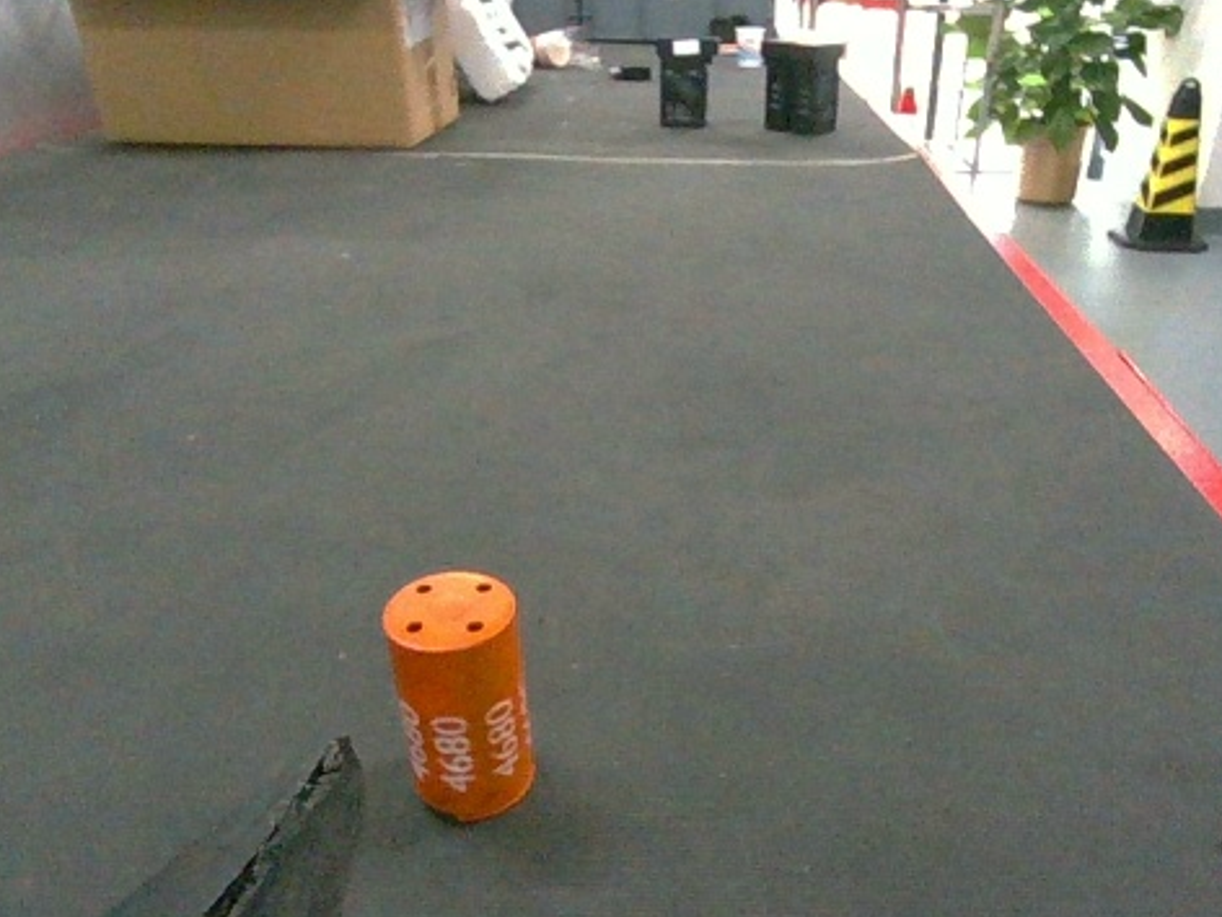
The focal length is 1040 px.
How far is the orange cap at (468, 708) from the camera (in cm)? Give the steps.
True span ≈ 9.0 cm
Endpoints: (441, 574), (491, 818)
Span in pixels = sqrt((491 - 441)^2 + (818 - 574)^2) = 249 px
Distance from the camera = focal length * true span / span in pixels = 1040 * 9.0 / 249 = 37.6 cm
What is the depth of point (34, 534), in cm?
54.6
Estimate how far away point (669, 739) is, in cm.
41.0
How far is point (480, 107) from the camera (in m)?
1.872
